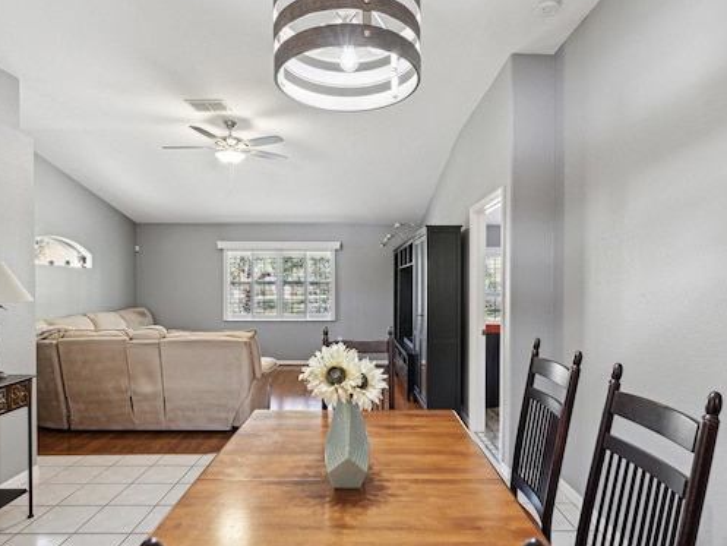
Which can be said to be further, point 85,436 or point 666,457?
point 85,436

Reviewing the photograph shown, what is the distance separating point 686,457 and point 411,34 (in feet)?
6.11

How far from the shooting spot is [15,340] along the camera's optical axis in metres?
3.23

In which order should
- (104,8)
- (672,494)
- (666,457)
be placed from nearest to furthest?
(672,494), (666,457), (104,8)

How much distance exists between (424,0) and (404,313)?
4667 mm

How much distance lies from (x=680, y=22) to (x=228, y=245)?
7.48 metres

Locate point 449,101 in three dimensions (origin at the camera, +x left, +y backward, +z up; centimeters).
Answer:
(-72, -402, 142)

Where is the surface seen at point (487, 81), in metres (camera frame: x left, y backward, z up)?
(-0.92, -3.57, 1.41)

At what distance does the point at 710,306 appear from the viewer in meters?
1.74

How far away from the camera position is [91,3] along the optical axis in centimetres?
268

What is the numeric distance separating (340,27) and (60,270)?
6.29 meters

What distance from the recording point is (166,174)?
629 centimetres

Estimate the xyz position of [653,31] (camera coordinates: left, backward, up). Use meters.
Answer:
(-1.27, -2.13, 1.06)

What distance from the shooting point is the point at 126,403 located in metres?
4.36

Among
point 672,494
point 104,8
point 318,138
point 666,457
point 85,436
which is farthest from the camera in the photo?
point 318,138

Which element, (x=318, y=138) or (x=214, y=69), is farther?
(x=318, y=138)

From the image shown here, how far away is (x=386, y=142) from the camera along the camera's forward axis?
202 inches

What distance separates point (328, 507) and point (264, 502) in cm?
17

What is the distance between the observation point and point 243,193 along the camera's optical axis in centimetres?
703

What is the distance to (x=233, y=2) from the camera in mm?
2655

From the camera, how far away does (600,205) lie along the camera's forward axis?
2536 millimetres

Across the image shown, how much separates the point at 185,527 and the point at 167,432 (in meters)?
3.67

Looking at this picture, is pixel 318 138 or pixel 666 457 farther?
pixel 318 138
